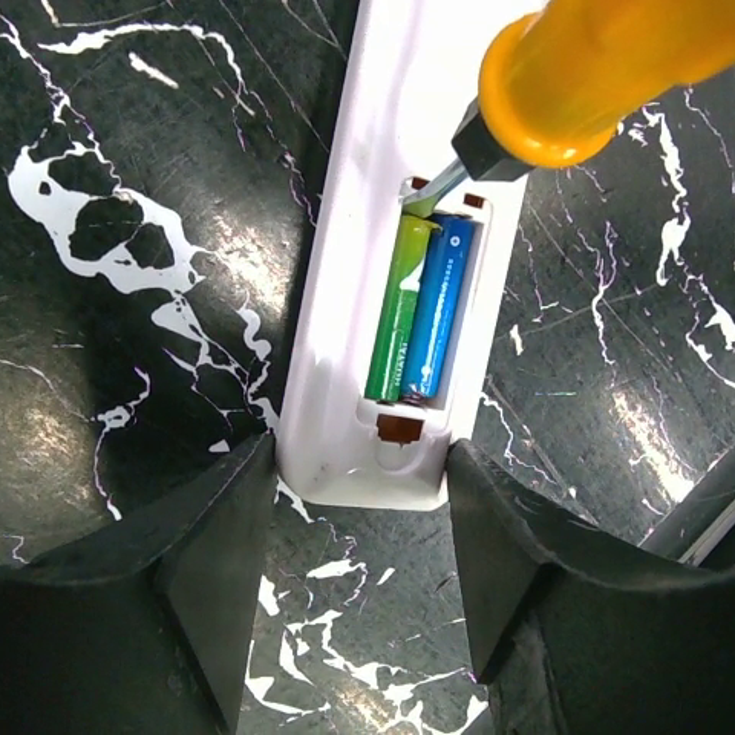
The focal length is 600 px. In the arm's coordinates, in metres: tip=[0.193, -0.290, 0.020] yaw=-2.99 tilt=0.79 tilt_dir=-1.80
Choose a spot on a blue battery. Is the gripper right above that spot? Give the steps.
Blue battery: at (447, 253)
Spot straight below the gripper: (359, 450)
Gap right in the image ≈ 0.016 m
Gap up in the image ≈ 0.048 m
Image right, in the arm's axes = (cos(yaw), sin(yaw)) = (cos(-2.99), sin(-2.99)) = (-0.989, -0.151)
Image up, in the arm's axes = (-sin(yaw), cos(yaw)) = (0.151, -0.989)
Move = gap right * image right + gap up * image up = 0.016 * (-0.989, -0.151) + 0.048 * (0.151, -0.989) = (-0.009, -0.050) m
New position = tip + move = (0.193, -0.290) + (-0.009, -0.050) = (0.184, -0.340) m
Length of the move = sqrt((-0.009)^2 + (-0.050)^2) = 0.051 m
Lined up (within 0.02 m)? 0.051 >= 0.02, so no
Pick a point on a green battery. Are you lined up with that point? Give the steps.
Green battery: at (400, 302)
Spot straight below the gripper: (359, 450)
Gap right in the image ≈ 0.006 m
Gap up in the image ≈ 0.038 m
Image right, in the arm's axes = (cos(yaw), sin(yaw)) = (cos(-2.99), sin(-2.99)) = (-0.989, -0.151)
Image up, in the arm's axes = (-sin(yaw), cos(yaw)) = (0.151, -0.989)
Move = gap right * image right + gap up * image up = 0.006 * (-0.989, -0.151) + 0.038 * (0.151, -0.989) = (0.000, -0.038) m
New position = tip + move = (0.193, -0.290) + (0.000, -0.038) = (0.193, -0.328) m
Length of the move = sqrt(0.000^2 + (-0.038)^2) = 0.038 m
Lined up (within 0.02 m)? 0.038 >= 0.02, so no
